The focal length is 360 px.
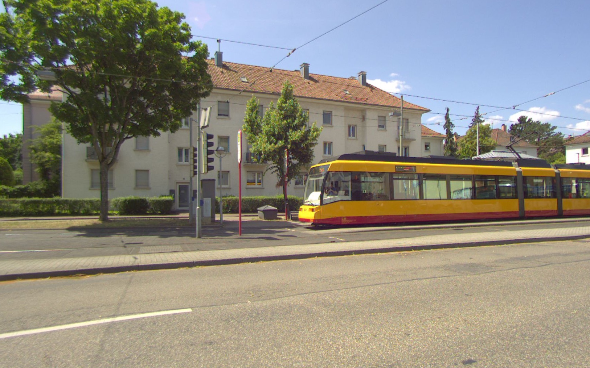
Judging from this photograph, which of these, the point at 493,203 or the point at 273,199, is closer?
the point at 493,203

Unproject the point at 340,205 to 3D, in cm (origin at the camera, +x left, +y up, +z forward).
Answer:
(-199, -92, 1566)

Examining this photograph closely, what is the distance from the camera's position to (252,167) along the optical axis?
3160 centimetres

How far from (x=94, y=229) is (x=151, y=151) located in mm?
14926

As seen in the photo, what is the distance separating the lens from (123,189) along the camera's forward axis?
27336mm

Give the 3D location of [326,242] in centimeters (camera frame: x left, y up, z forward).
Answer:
(-85, -154, 984)

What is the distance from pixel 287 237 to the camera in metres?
11.7

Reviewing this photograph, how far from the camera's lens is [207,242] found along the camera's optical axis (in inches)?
418

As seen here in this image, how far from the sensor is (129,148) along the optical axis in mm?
27564

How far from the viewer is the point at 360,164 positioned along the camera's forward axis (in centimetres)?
1605

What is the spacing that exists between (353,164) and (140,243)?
9373 millimetres

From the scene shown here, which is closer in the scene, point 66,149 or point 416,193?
point 416,193

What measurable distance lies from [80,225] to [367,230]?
11825 millimetres

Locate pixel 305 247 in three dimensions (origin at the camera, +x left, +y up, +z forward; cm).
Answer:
(-25, -143, 834)

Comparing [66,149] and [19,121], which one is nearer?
[66,149]

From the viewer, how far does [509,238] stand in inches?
428

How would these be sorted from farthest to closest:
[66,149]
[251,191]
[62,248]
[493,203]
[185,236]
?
[251,191], [66,149], [493,203], [185,236], [62,248]

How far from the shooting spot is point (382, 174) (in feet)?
64.4

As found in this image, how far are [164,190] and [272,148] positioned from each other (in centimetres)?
1313

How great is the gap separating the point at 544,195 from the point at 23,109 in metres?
48.8

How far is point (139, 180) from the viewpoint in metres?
27.9

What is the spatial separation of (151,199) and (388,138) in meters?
24.6

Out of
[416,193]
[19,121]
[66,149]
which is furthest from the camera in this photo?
[19,121]
